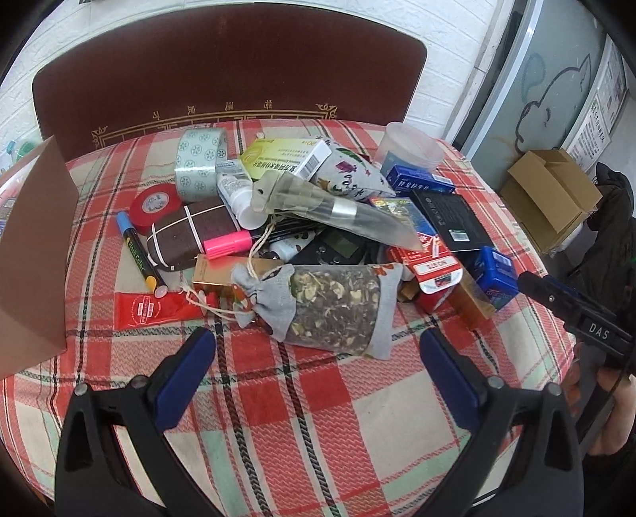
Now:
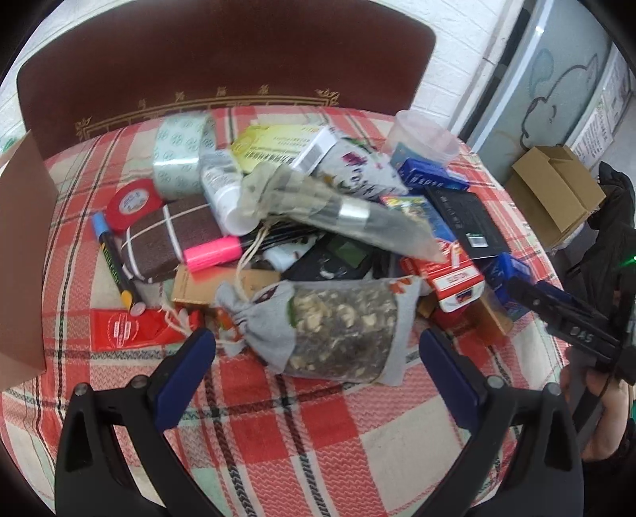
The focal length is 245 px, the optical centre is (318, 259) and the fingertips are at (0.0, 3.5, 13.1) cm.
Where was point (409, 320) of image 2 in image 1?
[393, 299]
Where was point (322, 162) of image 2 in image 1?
[319, 170]
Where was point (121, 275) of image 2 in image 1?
[146, 263]
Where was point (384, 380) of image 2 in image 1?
[373, 353]
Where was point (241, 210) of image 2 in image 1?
[252, 208]
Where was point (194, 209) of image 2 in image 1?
[212, 209]
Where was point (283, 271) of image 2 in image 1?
[287, 260]
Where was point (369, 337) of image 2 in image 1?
[356, 309]
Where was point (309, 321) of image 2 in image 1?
[307, 293]
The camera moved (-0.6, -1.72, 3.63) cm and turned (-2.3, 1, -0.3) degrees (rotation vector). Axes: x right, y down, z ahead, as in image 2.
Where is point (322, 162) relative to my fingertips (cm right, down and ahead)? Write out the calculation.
Same point in image 1: (319, 170)
Lens distortion: small
Without the rotation = (319, 170) rotated by (2.3, -1, 0.3) degrees = (315, 159)
Parallax in x = 315 - 322 = -7 px, too small to triangulate
Depth by eye ~ 19.8 cm
Right of the camera ~ 0.3 cm
Down from the camera ~ -8.3 cm
Offset = (right, down, depth) - fingertips = (0.3, -8.3, 19.8) - (0.0, 3.5, 13.1) = (0.3, -11.8, 6.7) cm
If I closed now, would that point be between the fingertips? no
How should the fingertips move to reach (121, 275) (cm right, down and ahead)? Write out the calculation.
Same point in image 1: (146, 263)
Lens distortion: too large to triangulate
Depth by eye ~ 14.9 cm
Right of the camera ~ -15.9 cm
Down from the camera ~ 1.3 cm
Offset = (right, down, depth) - fingertips = (-15.9, 1.3, 14.9) - (0.0, 3.5, 13.1) = (-15.9, -2.2, 1.8) cm
If I closed now, would that point be between the fingertips? no
